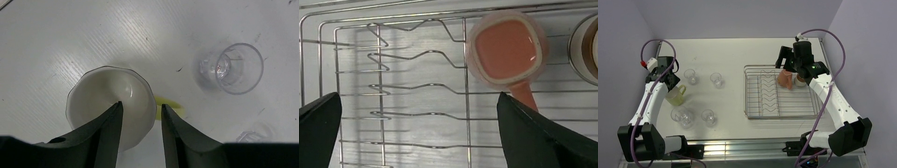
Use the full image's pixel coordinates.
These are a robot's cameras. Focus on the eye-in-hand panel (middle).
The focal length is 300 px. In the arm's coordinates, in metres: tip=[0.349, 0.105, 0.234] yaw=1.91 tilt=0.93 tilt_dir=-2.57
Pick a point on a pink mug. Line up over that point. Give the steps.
Pink mug: at (506, 49)
Where the gripper would land: (480, 81)
Error right in the image ≈ 0.038 m
Error up in the image ≈ 0.030 m
Image right, in the arm's axes = (cos(yaw), sin(yaw)) = (cos(1.91), sin(1.91)) = (-0.333, 0.943)
Image up, in the arm's axes = (-sin(yaw), cos(yaw)) = (-0.943, -0.333)
Move = error right * image right + error up * image up = 0.038 * (-0.333, 0.943) + 0.030 * (-0.943, -0.333) = (-0.041, 0.026) m
New position = tip + move = (0.349, 0.105) + (-0.041, 0.026) = (0.308, 0.131) m
Distance to move = sqrt((-0.041)^2 + 0.026^2) = 0.049 m
Lined up before the move (within 0.02 m)? 0.049 >= 0.02, so no
